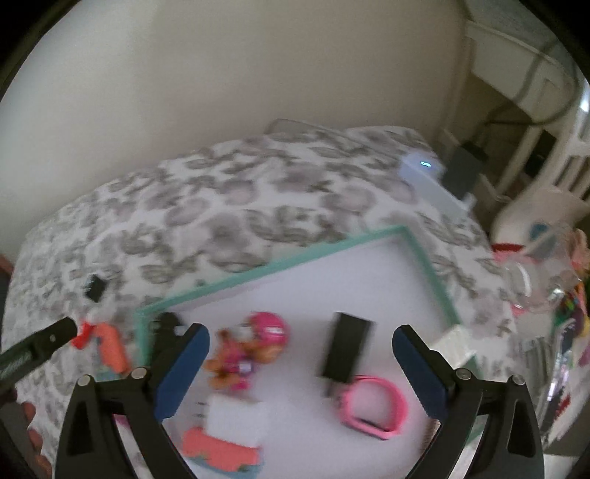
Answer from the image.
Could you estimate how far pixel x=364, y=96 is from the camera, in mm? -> It's about 326 mm away.
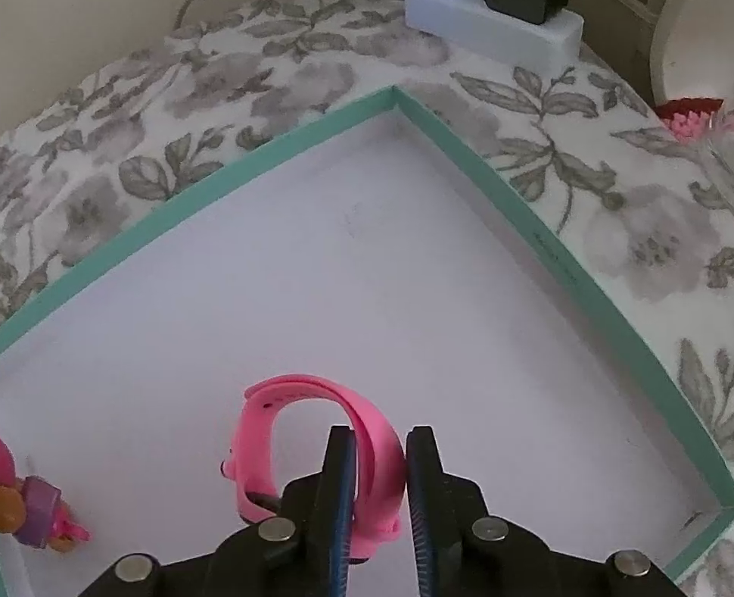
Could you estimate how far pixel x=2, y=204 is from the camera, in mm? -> It's about 291 mm away.
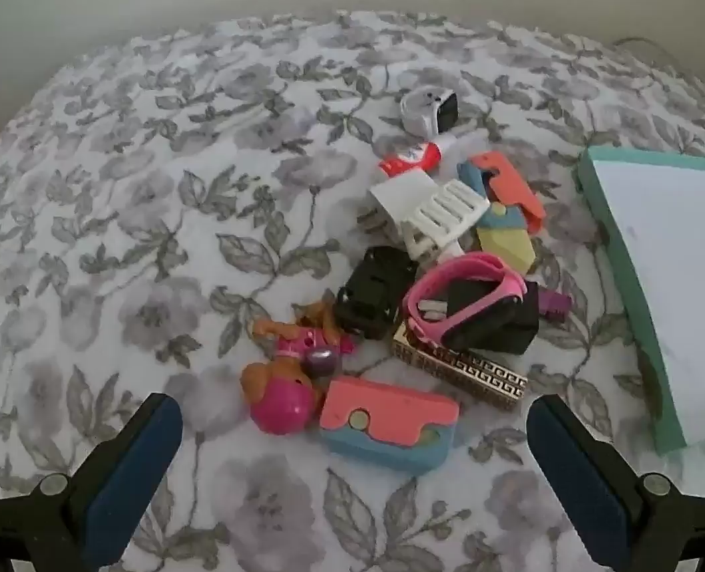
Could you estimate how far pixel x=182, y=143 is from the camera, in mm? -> It's about 367 mm away.
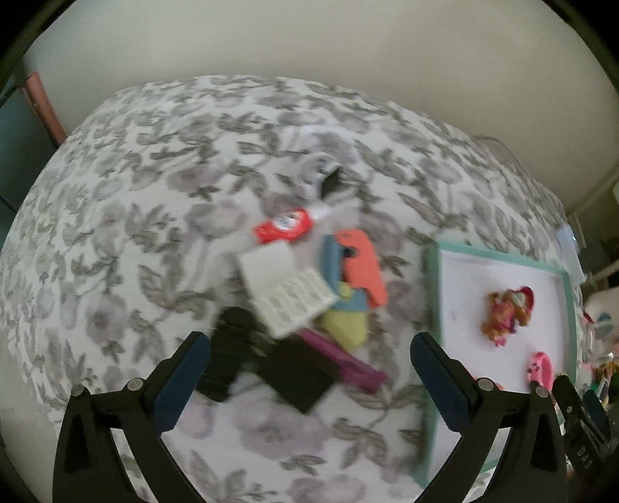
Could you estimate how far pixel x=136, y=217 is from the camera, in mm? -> It's about 225 mm away.
